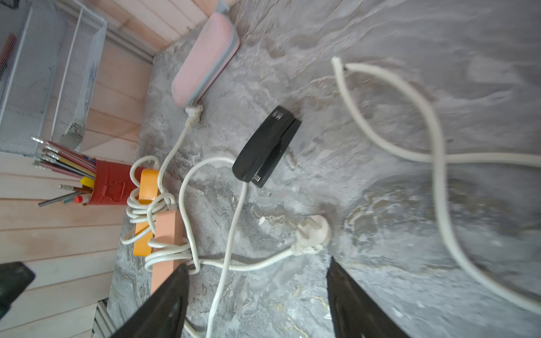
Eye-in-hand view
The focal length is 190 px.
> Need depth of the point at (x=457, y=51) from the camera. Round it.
Measured from the camera, the point at (x=457, y=51) is 0.17 meters away.
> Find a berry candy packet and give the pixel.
This photo doesn't show any berry candy packet.
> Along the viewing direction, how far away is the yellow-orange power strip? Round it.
The yellow-orange power strip sits 0.35 meters from the camera.
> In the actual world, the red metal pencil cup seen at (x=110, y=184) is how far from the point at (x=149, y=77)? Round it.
The distance of the red metal pencil cup seen at (x=110, y=184) from the point at (x=149, y=77) is about 0.40 meters.
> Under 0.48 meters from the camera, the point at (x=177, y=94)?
yes
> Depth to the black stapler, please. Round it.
From where the picture was taken, the black stapler is about 0.23 meters away.
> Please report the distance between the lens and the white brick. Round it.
There isn't a white brick in this view.
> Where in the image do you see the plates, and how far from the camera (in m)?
I can't tell, because I don't see any plates.
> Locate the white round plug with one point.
(x=313, y=231)
